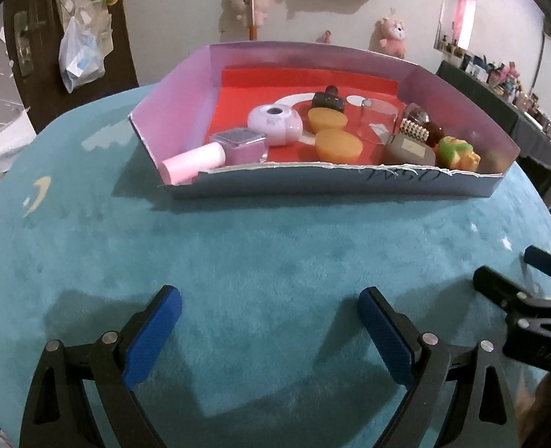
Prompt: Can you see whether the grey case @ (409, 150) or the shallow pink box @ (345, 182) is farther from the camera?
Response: From the camera's viewpoint, the farther of the grey case @ (409, 150) and the shallow pink box @ (345, 182) is the grey case.

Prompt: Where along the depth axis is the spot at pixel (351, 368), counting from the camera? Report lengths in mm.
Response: The spot at pixel (351, 368) appears at a camera distance of 91 millimeters.

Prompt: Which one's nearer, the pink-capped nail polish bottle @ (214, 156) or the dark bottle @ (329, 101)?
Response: Weighing the pink-capped nail polish bottle @ (214, 156) against the dark bottle @ (329, 101) for camera distance, the nearer is the pink-capped nail polish bottle.

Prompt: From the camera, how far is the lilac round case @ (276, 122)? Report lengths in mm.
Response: The camera sees the lilac round case @ (276, 122) at a depth of 170 millimeters.

